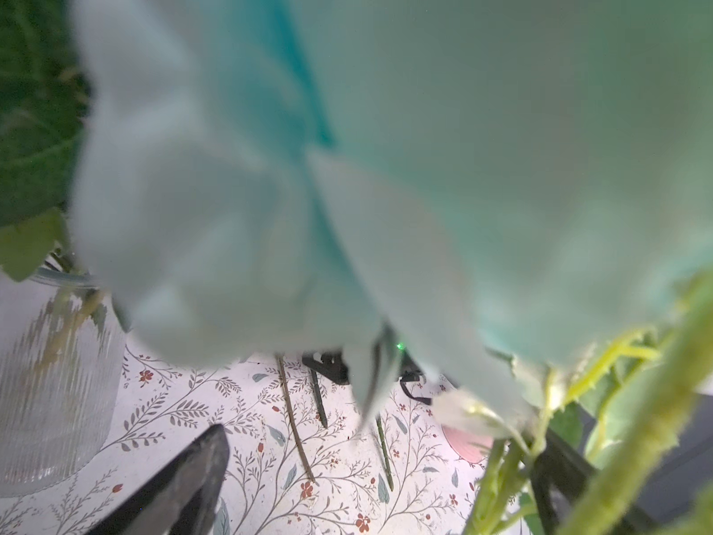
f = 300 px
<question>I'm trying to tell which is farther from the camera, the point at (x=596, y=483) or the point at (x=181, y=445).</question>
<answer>The point at (x=181, y=445), I'd say.</answer>
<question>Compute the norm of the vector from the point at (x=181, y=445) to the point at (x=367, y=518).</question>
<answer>Estimated: 22.5 cm.</answer>
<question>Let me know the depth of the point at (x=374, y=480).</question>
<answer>39.7 cm or so.</answer>
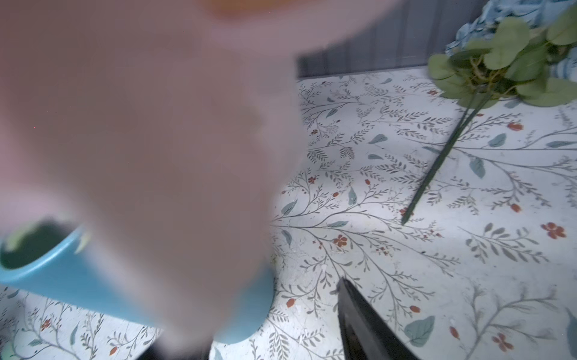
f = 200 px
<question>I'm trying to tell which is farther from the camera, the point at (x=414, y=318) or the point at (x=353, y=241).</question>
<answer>The point at (x=353, y=241), I'd say.</answer>
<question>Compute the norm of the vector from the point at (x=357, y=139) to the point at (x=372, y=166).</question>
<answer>Estimated: 6.3 cm.</answer>
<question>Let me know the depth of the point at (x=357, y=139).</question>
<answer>35.9 cm or so.</answer>
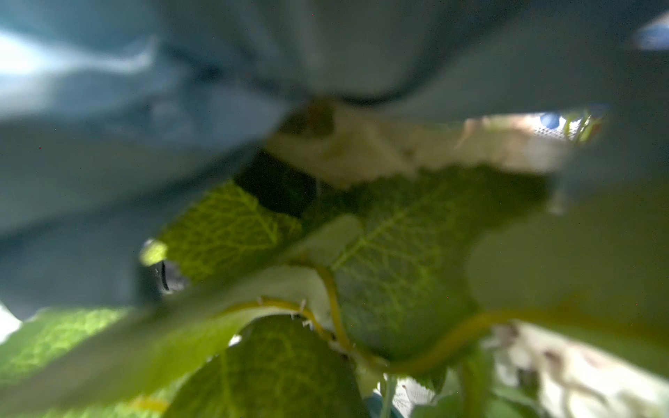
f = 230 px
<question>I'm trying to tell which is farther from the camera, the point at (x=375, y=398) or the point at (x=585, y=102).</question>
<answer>The point at (x=375, y=398), I'd say.</answer>
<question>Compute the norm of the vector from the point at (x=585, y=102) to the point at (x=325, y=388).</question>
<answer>Estimated: 9.5 cm.</answer>
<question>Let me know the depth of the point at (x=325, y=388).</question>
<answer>6.0 cm or so.</answer>
